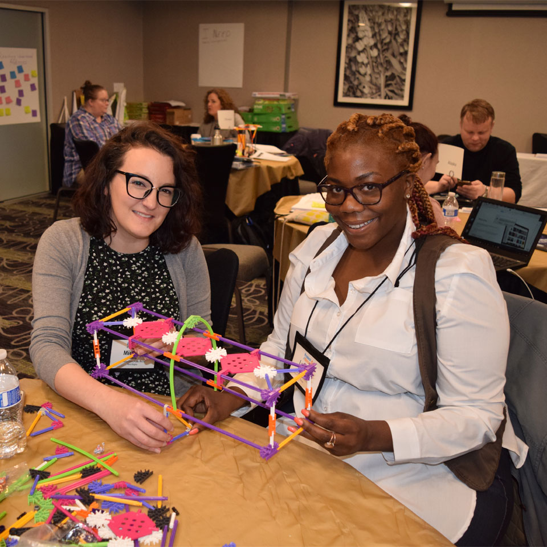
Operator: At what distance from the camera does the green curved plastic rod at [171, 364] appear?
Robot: Around 159.3 centimetres.
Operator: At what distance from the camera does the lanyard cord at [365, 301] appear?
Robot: Around 178.8 centimetres.
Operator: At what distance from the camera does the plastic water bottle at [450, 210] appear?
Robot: Around 323.1 centimetres.
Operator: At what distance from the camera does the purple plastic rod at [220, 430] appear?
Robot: Around 162.6 centimetres.
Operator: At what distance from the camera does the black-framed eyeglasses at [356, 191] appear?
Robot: Around 172.8 centimetres.
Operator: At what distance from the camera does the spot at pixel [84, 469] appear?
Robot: Around 152.6 centimetres.
